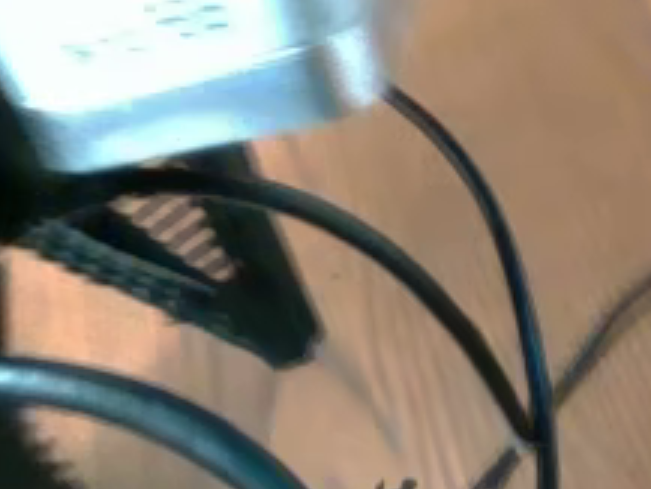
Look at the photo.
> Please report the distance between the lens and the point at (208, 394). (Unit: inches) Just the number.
18.2
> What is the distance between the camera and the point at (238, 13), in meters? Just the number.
0.104
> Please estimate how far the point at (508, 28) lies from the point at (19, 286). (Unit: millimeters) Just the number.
313
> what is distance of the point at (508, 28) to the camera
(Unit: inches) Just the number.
19.4
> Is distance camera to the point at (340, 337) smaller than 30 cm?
No.
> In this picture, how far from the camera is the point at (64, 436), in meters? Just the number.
0.491
